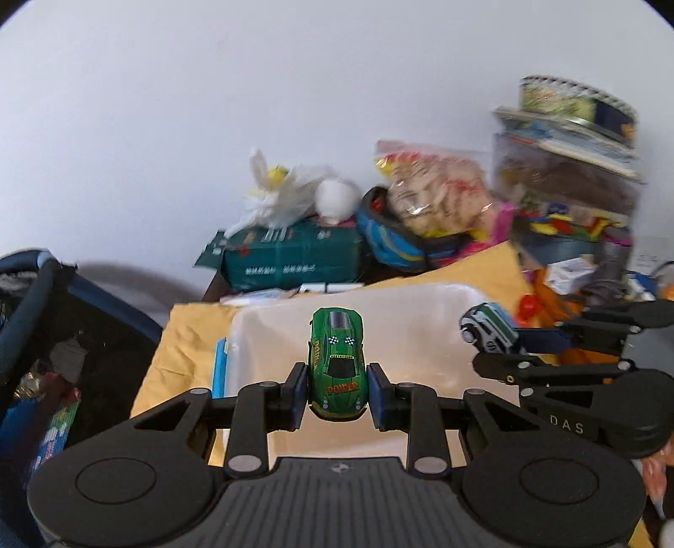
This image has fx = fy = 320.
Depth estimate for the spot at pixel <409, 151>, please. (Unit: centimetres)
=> Close to 62 centimetres.
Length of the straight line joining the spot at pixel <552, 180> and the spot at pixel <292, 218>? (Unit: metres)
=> It's about 0.51 metres.
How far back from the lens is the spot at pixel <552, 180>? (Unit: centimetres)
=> That's 44 centimetres.
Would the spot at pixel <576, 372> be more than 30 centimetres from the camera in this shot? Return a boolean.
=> False
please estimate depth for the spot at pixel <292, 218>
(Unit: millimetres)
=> The depth is 609 millimetres.
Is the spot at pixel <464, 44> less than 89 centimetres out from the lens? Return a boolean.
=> True
